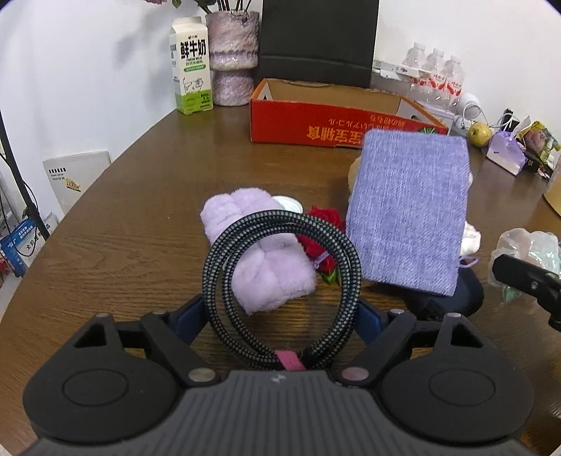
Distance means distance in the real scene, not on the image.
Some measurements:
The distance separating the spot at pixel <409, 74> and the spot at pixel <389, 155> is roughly 43.4 cm.
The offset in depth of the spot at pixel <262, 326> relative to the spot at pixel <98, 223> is -7.2 cm.
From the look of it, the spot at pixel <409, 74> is 44.9 cm from the camera.
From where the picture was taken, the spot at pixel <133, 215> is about 25.1 cm away.
